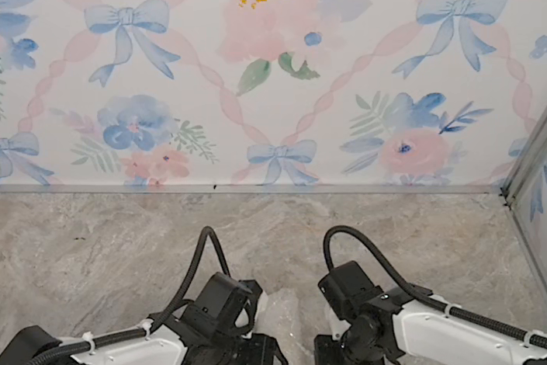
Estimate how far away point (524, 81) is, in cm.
106.4
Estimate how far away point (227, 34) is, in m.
0.994
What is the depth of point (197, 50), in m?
1.024
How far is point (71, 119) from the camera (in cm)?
112.4
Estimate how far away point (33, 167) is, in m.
1.220
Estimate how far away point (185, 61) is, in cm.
103.6
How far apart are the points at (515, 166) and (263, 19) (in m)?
0.637
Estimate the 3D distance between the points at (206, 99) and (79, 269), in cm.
40.3
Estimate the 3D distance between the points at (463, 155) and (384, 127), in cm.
19.3
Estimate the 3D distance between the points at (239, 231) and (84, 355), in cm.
65.9
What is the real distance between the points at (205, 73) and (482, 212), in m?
0.638
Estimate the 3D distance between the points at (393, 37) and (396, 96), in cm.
12.8
